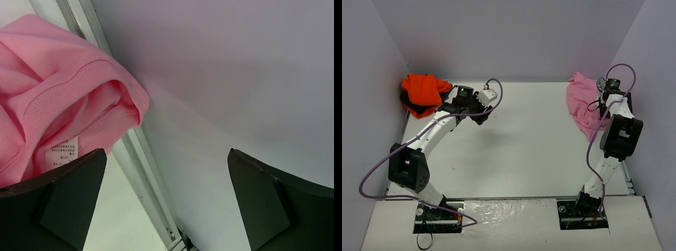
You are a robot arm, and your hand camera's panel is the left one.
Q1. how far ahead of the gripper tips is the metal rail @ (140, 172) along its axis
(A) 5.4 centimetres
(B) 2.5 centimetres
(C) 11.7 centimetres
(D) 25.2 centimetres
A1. A

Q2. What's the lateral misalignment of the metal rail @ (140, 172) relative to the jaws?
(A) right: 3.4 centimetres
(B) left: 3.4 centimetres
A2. B

